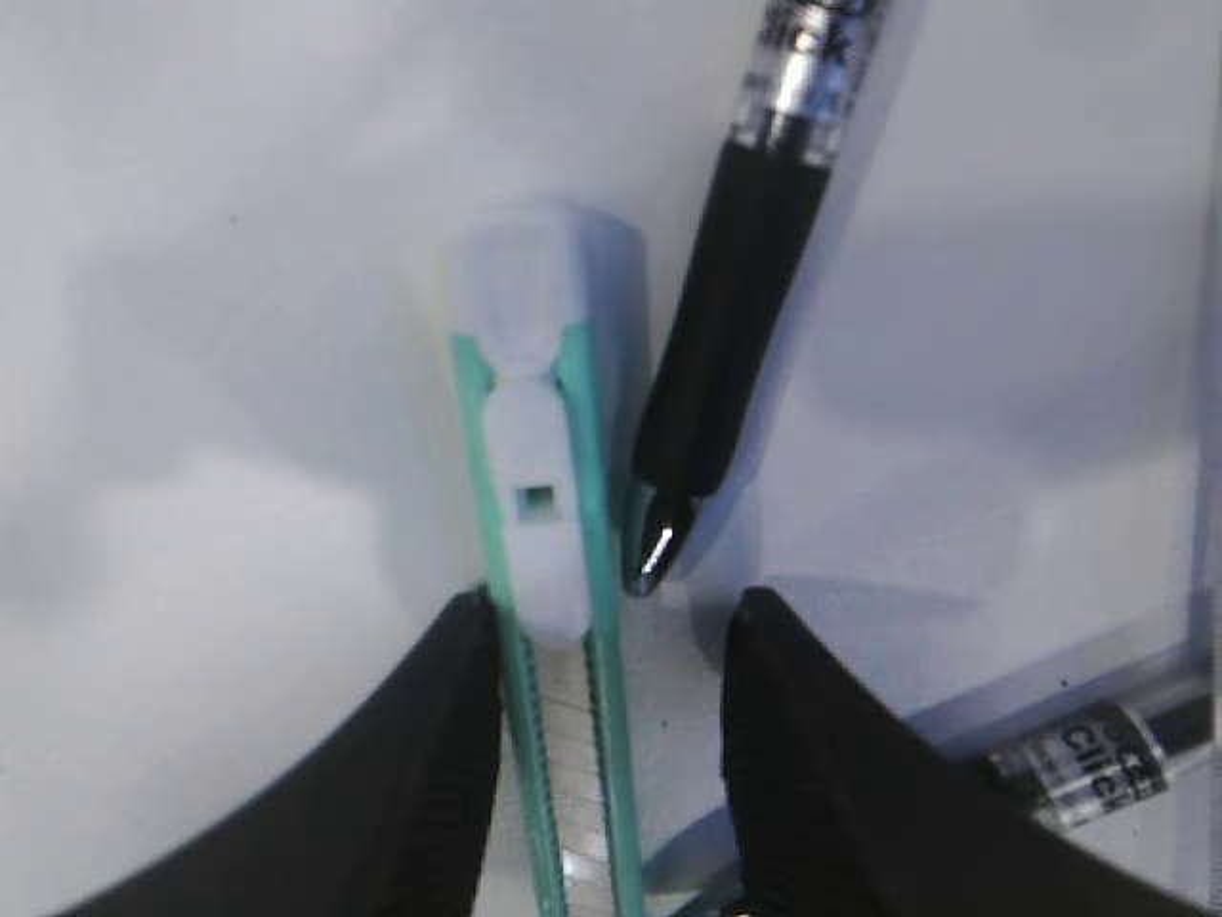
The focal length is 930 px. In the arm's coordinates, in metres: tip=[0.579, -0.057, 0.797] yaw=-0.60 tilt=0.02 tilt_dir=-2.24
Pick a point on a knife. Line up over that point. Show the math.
Knife: at (547, 631)
Where the gripper would land: (606, 619)
Offset right in the picture ≈ -0.007 m
Offset up in the picture ≈ 0.005 m
Picture right, in the arm's axes = (cos(yaw), sin(yaw)) = (cos(-0.60), sin(-0.60)) = (0.825, -0.565)
Picture up, in the arm's axes = (-sin(yaw), cos(yaw)) = (0.565, 0.825)
Move = offset right · picture right + offset up · picture up = -0.007 · (0.825, -0.565) + 0.005 · (0.565, 0.825) = (-0.003, 0.008) m
Goal = tip + move = (0.579, -0.057) + (-0.003, 0.008) = (0.576, -0.049) m
Length of the move = √((-0.003)² + 0.008²) = 0.009 m
Lined up already (within 0.02 m)? 0.009 < 0.02, so yes
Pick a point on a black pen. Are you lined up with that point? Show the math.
Black pen: at (737, 327)
Where the gripper would land: (606, 619)
Offset right in the picture ≈ 0.014 m
Offset up in the picture ≈ 0.040 m
Picture right, in the arm's axes = (cos(yaw), sin(yaw)) = (cos(-0.60), sin(-0.60)) = (0.825, -0.565)
Picture up, in the arm's axes = (-sin(yaw), cos(yaw)) = (0.565, 0.825)
Move = offset right · picture right + offset up · picture up = 0.014 · (0.825, -0.565) + 0.040 · (0.565, 0.825) = (0.034, 0.025) m
Goal = tip + move = (0.579, -0.057) + (0.034, 0.025) = (0.613, -0.032) m
Length of the move = √(0.034² + 0.025²) = 0.042 m
Lined up (within 0.02 m)? 0.042 ≥ 0.02, so no
